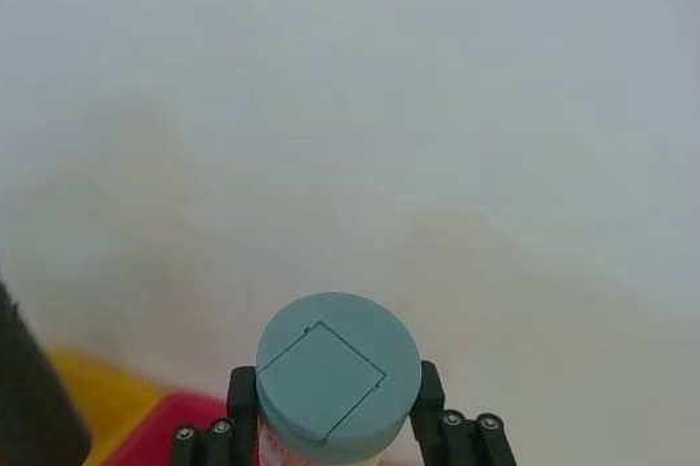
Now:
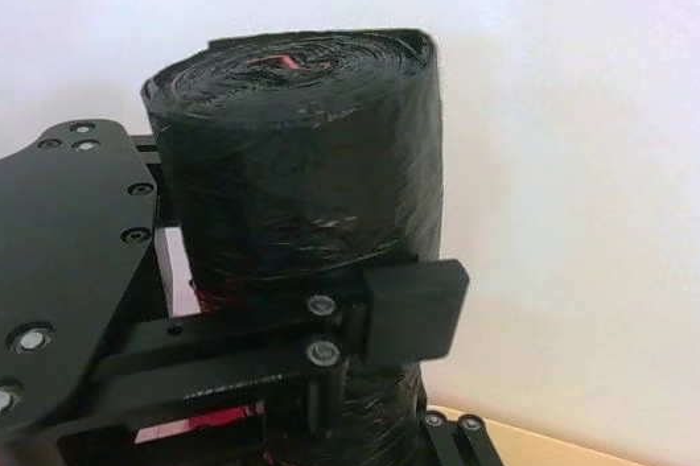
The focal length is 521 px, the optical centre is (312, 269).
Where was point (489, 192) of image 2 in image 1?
[459, 317]
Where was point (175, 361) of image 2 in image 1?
on the gripper
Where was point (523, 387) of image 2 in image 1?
hidden
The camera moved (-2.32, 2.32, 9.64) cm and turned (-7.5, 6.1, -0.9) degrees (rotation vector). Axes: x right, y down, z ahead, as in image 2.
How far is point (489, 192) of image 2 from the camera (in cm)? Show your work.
Same point in image 1: (459, 317)
Lens distortion: small
With the camera's turn undone = (459, 317) rotated by (7.5, -6.1, 0.9) degrees = (400, 250)
Parallax in x = 400 - 489 = -89 px
Pixels from centre = 400 - 312 = 88 px
Depth = (focal length · move right - pixels from centre · move ahead) / parallax = (521 · (-2.32) - 88 · 9.64) / (-89) = (-1208.72 - 848.32) / (-89) = -2057.04 / (-89) = 23.1 cm
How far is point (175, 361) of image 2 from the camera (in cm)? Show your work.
Same point in image 1: it moves with the camera, so can't triangulate
Estimated depth ≈ 8.3 cm
